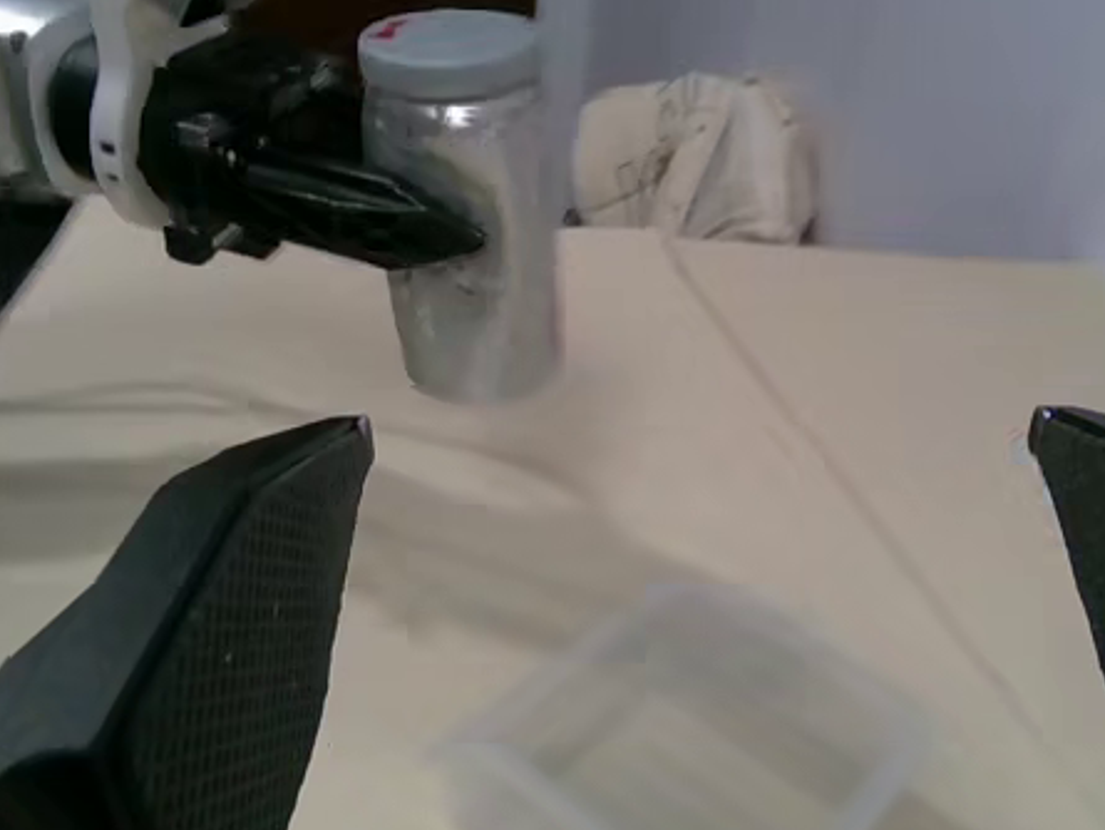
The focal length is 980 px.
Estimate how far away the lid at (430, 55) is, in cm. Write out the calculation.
Actual size ≈ 5.2 cm
Edges: (358, 55), (537, 55)
Size in pixels = 537 − 358 = 179 px
Depth = focal length × actual size / size in pixels = 980 × 5.2 / 179 = 28.5 cm
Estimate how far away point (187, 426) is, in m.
0.424
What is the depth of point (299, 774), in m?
0.081
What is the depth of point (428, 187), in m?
0.298
